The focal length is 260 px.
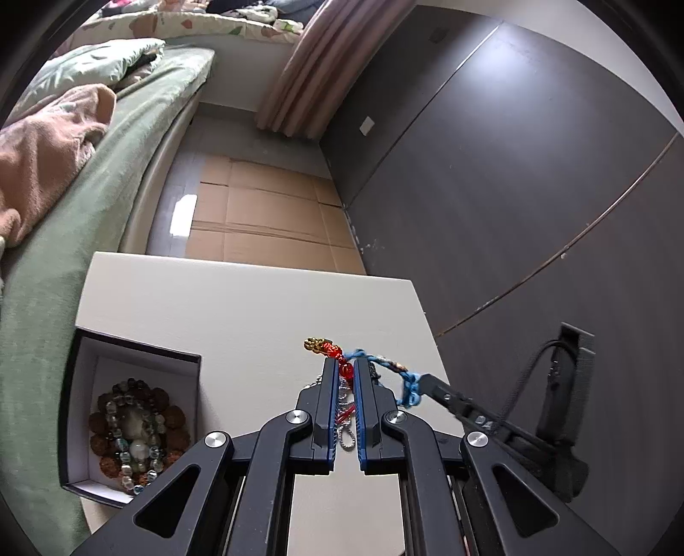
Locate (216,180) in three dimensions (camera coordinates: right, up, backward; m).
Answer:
(-0.535, 0.489, -0.929)

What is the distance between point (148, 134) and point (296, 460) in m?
0.587

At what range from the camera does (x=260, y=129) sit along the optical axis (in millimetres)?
1284

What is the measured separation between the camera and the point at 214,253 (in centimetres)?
76.6

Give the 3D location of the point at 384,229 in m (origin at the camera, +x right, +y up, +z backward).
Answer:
(0.158, 0.262, -0.986)

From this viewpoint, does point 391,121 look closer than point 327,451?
No

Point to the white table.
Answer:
[240,308]

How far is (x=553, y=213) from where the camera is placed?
1.503 feet

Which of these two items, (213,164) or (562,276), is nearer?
(562,276)

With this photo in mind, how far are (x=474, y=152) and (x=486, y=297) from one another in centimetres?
43.9

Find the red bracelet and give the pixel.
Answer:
(342, 364)

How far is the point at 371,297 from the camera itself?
1.153 feet

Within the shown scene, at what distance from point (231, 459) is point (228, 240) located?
2.872ft

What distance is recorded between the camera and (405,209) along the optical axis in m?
0.896

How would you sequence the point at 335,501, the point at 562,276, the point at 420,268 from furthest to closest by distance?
1. the point at 420,268
2. the point at 562,276
3. the point at 335,501

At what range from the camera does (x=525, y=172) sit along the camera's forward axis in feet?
1.677

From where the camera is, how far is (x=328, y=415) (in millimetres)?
79

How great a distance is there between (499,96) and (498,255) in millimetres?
523

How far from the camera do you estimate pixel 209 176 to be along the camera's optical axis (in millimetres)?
922
